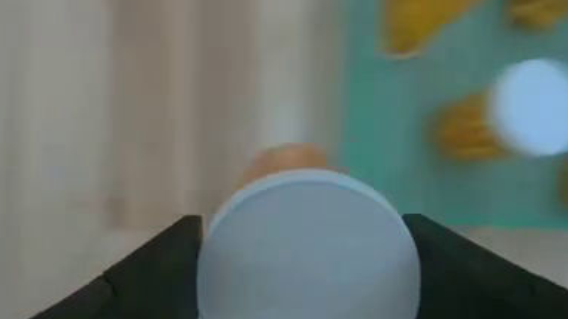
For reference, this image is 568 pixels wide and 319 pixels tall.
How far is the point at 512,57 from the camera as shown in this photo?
1.024 feet

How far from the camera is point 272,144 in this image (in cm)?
27.1

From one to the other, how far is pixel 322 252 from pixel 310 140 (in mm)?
178

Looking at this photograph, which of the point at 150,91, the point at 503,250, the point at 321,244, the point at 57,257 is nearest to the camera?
the point at 321,244

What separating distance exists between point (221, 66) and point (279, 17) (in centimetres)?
4.6

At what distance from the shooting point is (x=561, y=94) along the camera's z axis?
23.7 centimetres

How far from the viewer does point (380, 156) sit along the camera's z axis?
0.284 meters

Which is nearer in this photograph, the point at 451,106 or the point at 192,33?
the point at 192,33

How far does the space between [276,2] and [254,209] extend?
209 mm

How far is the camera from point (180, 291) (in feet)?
0.269

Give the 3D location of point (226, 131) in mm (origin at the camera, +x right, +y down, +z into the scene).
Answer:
(-32, -16, 266)

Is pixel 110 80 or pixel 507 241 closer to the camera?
pixel 110 80

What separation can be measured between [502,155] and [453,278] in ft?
0.657

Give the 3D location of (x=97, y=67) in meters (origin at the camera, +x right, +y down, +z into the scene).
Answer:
(-0.102, -0.050, 0.256)

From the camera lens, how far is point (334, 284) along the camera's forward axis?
0.334 feet

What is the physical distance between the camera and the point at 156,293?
71mm

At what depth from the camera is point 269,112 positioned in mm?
273

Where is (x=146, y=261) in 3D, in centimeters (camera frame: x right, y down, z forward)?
(-2.3, 1.7, 7.9)

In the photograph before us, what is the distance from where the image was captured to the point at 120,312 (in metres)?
0.063

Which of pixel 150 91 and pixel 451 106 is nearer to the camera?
pixel 150 91

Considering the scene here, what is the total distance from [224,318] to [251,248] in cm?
1.6

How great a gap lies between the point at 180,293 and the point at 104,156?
0.613ft

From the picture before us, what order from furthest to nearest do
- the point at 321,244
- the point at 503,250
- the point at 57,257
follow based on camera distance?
the point at 503,250, the point at 57,257, the point at 321,244
